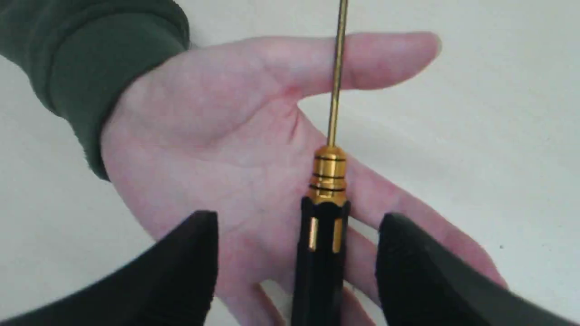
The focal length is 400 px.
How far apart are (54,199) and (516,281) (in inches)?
11.43

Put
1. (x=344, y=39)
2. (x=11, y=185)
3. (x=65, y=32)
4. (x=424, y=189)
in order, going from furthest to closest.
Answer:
1. (x=11, y=185)
2. (x=424, y=189)
3. (x=65, y=32)
4. (x=344, y=39)

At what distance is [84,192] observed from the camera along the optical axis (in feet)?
0.895

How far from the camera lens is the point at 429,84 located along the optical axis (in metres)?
0.262

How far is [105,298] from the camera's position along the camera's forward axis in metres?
0.070

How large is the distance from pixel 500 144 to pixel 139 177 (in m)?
0.205

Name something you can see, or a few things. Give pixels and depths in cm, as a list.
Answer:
- screwdriver (323, 254): 13.7 cm
- palm (226, 136): 14.6 cm

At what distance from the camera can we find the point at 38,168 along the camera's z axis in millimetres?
282

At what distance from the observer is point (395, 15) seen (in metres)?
0.277

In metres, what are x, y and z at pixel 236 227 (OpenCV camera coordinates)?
(-0.020, 0.028, 0.154)

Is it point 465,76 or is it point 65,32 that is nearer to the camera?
point 65,32

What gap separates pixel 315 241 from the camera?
0.137 metres

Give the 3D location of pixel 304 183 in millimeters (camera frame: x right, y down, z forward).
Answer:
(5, 11, 149)

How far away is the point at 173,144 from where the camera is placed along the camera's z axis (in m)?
0.151

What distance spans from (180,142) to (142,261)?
70mm

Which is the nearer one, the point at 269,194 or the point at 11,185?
the point at 269,194

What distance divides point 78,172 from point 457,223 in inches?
9.70

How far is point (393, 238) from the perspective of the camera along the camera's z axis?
104mm
